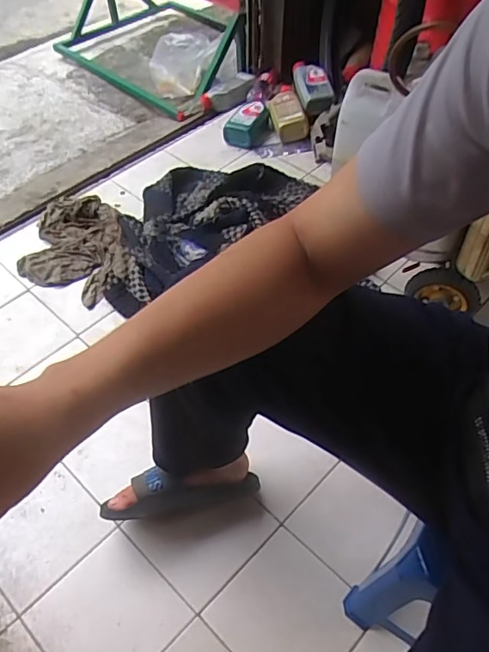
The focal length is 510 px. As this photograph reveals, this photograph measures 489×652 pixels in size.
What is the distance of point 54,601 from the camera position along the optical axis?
74.8 centimetres

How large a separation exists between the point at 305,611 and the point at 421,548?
0.267 m

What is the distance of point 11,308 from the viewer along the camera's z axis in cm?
110.9

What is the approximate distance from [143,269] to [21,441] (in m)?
0.905

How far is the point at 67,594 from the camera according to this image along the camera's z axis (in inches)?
29.76

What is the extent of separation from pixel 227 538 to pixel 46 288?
2.250 ft

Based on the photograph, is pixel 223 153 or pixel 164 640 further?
pixel 223 153

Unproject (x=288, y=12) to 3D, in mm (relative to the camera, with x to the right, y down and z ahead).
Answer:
(117, -844, 1453)

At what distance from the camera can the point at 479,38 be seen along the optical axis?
0.881 feet

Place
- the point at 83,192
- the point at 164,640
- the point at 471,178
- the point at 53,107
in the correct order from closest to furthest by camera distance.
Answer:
1. the point at 471,178
2. the point at 164,640
3. the point at 83,192
4. the point at 53,107

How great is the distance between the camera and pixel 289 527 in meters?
0.822

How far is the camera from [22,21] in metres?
2.201

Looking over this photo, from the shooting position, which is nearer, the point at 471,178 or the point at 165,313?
the point at 471,178

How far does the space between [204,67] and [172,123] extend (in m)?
0.238

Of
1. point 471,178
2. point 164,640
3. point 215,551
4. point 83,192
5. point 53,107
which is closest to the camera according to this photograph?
point 471,178

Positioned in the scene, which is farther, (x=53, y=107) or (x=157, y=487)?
(x=53, y=107)

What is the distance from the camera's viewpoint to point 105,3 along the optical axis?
219.6cm

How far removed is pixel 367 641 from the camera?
716 millimetres

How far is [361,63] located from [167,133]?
1.920 feet

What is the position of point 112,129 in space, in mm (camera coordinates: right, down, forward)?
(-413, -608, 1619)

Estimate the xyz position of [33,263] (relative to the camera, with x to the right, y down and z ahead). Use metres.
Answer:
(-0.486, -0.143, 1.168)

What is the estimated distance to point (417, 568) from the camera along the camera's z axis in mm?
579

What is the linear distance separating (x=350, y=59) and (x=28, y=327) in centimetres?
115.0
